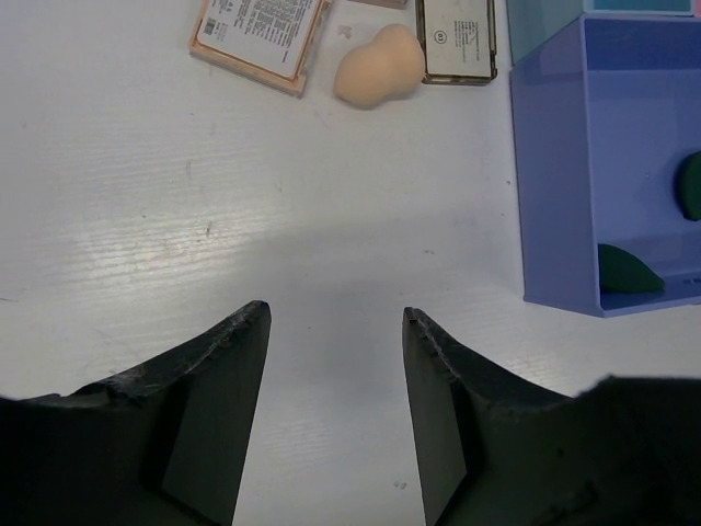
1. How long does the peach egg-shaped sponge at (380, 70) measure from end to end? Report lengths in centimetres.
5.4 cm
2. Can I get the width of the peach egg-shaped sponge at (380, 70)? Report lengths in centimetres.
3.6 cm
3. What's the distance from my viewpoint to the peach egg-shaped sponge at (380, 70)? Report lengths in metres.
0.249 m
